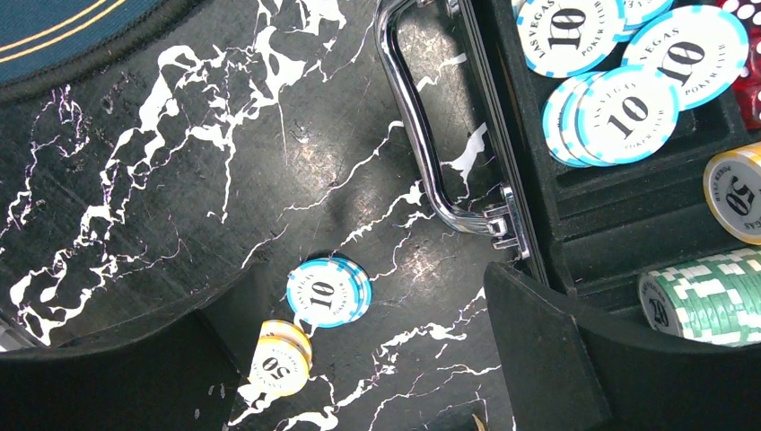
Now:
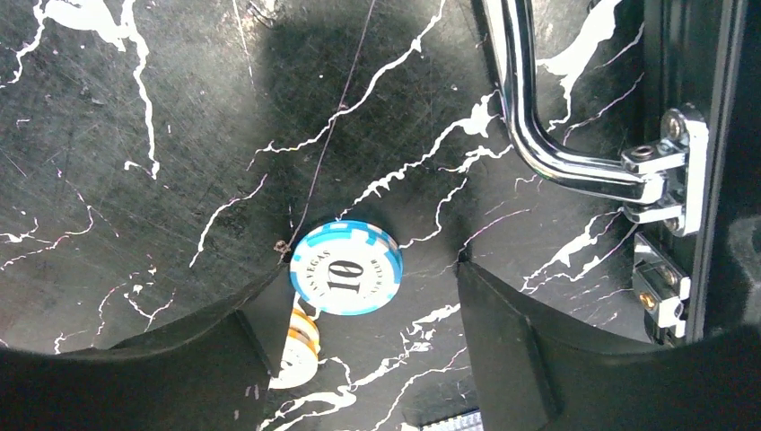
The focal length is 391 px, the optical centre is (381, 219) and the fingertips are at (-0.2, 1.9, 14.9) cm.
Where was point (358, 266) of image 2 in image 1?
[331, 287]
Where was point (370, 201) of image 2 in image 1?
[350, 245]
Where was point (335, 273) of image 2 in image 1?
[315, 291]
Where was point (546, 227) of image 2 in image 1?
[468, 270]
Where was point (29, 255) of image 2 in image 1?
[134, 271]
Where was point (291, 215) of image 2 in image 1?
[301, 251]
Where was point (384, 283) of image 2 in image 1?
[348, 302]
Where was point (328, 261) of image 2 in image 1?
[311, 282]
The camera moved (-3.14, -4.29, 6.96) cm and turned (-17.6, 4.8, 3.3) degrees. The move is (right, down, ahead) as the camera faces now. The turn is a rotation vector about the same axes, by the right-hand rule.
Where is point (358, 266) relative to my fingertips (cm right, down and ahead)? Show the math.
Match in image 1: (331, 287)
Lens distortion: small
With the camera's turn undone = (331, 287) rotated by (17.6, -4.8, -3.3) degrees = (298, 170)
Disparity in y = 170 - 266 = -96 px
Pixels from centre = 170 - 219 = -49 px
Depth = (focal length * move down - pixels from centre * move ahead) / disparity = (391 * (-4.29) - (-49) * 6.96) / (-96) = (-1677.39 - (-341.04)) / (-96) = -1336.35 / (-96) = 13.9 cm
Right of the camera = (x - centre x) * depth / focal length = (358 - 381) * 13.9 / 391 = -0.8 cm
Down from the camera = (y - centre y) * depth / focal length = (266 - 219) * 13.9 / 391 = 1.7 cm
From the fingertips = (right, down, depth) - fingertips = (-0.8, 1.7, 13.9) - (-0.2, 1.9, 14.9) = (-0.6, -0.2, -1.0) cm
Is that point where the fingertips would close? yes
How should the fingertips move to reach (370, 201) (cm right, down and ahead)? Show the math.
Match in image 1: (350, 245)
Lens distortion: small
With the camera's turn undone = (350, 245) rotated by (17.6, -4.8, -3.3) degrees = (313, 125)
Disparity in y = 125 - 201 = -76 px
Pixels from centre = 125 - 219 = -94 px
Depth = (focal length * move down - pixels from centre * move ahead) / disparity = (391 * (-4.29) - (-94) * 6.96) / (-76) = (-1677.39 - (-654.24)) / (-76) = -1023.15 / (-76) = 13.5 cm
Right of the camera = (x - centre x) * depth / focal length = (370 - 381) * 13.5 / 391 = -0.4 cm
Down from the camera = (y - centre y) * depth / focal length = (201 - 219) * 13.5 / 391 = -0.6 cm
From the fingertips = (right, down, depth) - fingertips = (-0.4, -0.6, 13.5) - (-0.2, 1.9, 14.9) = (-0.2, -2.5, -1.4) cm
Is that point where the fingertips would close? no
